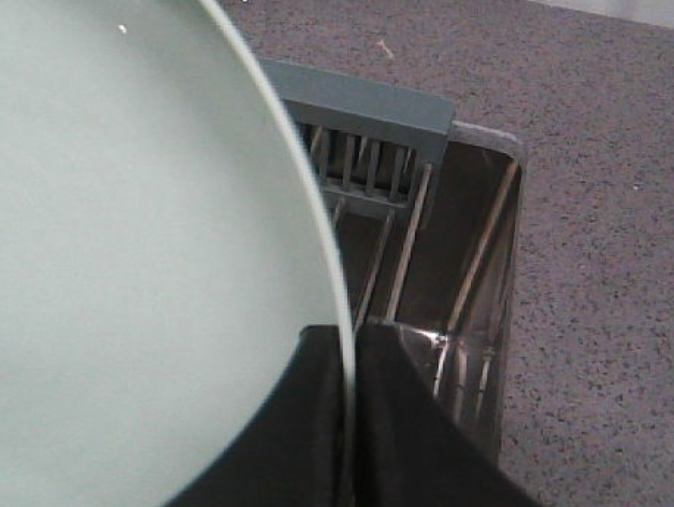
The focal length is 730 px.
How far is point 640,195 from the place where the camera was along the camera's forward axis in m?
0.413

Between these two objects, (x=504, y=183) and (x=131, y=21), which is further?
(x=504, y=183)

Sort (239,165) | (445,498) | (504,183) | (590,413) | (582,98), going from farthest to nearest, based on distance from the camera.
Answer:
(582,98) → (504,183) → (590,413) → (239,165) → (445,498)

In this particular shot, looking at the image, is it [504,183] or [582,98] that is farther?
[582,98]

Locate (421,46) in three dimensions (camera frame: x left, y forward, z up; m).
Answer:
(-0.060, 0.504, 0.147)

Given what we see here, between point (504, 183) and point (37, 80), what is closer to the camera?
point (37, 80)

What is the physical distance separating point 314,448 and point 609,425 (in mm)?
263

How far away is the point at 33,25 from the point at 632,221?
0.340 m

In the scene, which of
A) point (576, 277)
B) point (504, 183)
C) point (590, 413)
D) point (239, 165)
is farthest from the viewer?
point (504, 183)

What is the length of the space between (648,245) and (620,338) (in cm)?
7.0

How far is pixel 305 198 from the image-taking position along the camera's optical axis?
123 mm

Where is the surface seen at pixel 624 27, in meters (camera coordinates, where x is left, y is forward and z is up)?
(-0.220, 0.542, 0.173)

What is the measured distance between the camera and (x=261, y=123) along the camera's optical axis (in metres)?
0.125

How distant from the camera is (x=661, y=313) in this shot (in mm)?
355

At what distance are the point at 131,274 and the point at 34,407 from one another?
3.8 cm

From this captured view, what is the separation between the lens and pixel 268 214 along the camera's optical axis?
13.2cm

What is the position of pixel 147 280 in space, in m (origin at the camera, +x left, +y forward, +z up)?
(0.037, 0.143, -0.005)

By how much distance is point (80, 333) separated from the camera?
0.494 ft

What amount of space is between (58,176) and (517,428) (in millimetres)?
226

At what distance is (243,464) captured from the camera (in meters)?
0.078

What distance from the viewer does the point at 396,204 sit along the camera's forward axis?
0.487 metres

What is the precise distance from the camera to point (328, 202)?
500 millimetres

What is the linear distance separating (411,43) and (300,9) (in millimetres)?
87
